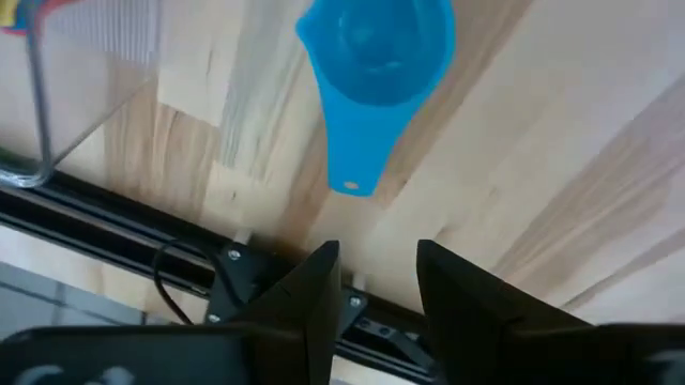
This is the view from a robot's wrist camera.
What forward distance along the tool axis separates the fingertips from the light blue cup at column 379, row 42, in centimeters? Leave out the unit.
9.6
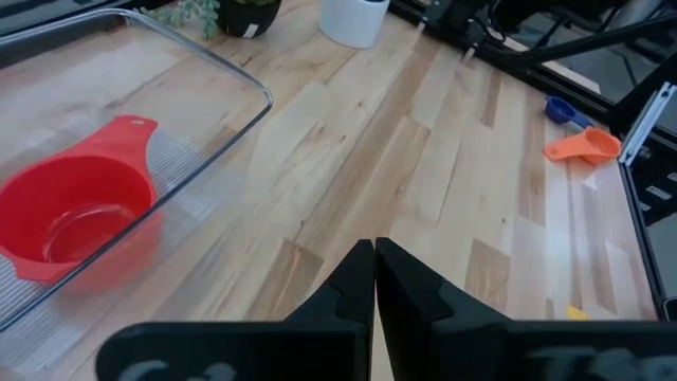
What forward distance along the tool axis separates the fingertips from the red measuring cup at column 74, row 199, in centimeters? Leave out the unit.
13.4
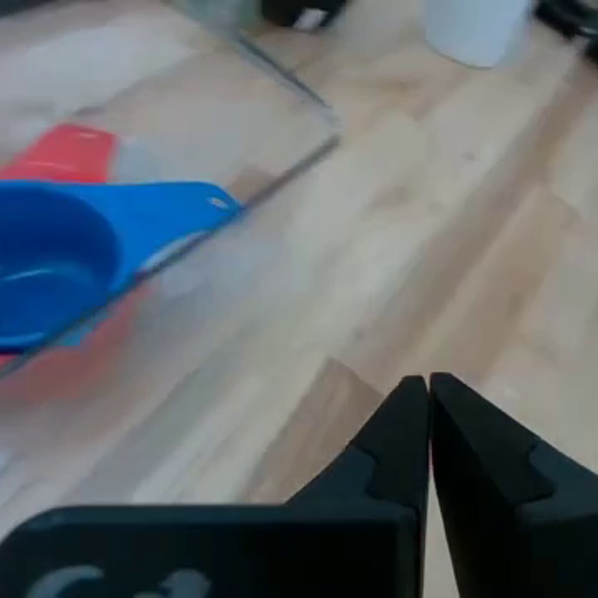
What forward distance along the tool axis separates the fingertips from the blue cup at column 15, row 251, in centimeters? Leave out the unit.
14.3
